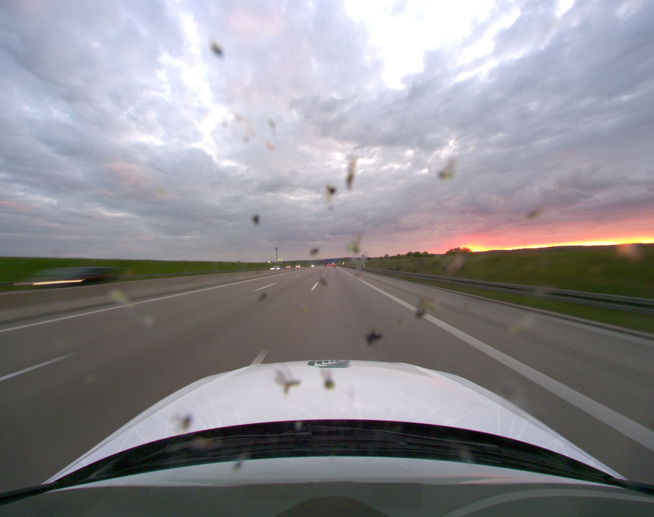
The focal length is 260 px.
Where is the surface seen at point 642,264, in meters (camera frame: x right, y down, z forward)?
(9.88, 0.18, 8.19)

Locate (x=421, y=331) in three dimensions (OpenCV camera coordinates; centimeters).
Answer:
(200, 154, 548)

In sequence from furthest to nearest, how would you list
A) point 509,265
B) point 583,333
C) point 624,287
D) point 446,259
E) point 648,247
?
1. point 446,259
2. point 509,265
3. point 648,247
4. point 624,287
5. point 583,333

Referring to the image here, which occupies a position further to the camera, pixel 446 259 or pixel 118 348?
pixel 446 259

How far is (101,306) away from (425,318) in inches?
470

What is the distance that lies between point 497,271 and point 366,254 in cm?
4818

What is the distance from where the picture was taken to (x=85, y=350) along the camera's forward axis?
469 cm

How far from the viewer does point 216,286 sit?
18306mm

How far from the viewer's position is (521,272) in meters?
12.5

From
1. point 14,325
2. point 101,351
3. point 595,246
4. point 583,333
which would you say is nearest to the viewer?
point 101,351

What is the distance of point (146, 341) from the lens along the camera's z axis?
5.24 metres

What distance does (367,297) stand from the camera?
11172 millimetres

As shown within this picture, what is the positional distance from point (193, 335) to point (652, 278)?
12.6m

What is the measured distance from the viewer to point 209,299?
1168 cm

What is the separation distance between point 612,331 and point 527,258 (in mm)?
8921

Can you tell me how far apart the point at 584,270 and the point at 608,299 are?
5.12 metres

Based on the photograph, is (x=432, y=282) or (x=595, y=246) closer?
(x=595, y=246)

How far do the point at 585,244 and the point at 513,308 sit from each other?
6207 millimetres

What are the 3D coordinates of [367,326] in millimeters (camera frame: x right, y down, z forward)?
(957, 1587, 6149)

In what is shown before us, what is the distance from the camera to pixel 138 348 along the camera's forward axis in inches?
187

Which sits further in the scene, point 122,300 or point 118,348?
point 122,300

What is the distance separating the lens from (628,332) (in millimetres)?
5245

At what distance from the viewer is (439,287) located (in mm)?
14682
